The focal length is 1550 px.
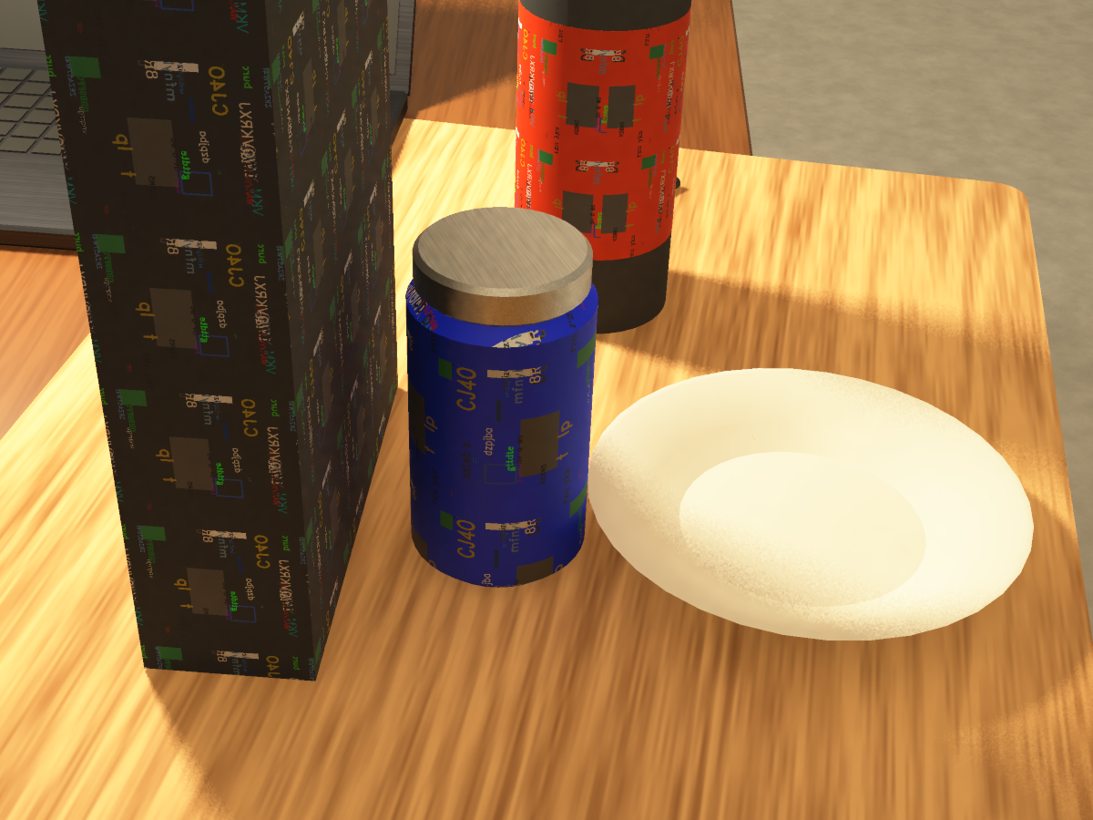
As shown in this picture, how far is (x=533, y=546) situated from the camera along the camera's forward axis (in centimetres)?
57.0

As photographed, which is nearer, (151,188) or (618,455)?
(151,188)

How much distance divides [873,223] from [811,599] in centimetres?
32.2

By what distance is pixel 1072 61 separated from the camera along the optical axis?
3541 millimetres

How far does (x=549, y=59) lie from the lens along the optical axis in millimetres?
668

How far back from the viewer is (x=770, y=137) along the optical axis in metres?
3.150

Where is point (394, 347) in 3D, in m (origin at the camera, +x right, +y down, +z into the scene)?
(-0.066, -0.027, 0.676)

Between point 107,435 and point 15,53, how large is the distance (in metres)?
0.551

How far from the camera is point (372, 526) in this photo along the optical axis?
61.3 centimetres

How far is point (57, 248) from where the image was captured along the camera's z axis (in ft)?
2.581

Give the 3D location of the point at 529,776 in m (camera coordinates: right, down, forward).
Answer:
(-0.006, 0.120, 0.509)

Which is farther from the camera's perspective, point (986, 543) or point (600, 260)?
point (600, 260)

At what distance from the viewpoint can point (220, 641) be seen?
0.533m

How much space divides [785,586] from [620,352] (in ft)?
0.581

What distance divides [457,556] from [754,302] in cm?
25.9

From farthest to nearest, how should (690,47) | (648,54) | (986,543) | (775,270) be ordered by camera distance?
(690,47) > (775,270) > (648,54) > (986,543)

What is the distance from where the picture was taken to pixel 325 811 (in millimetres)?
494
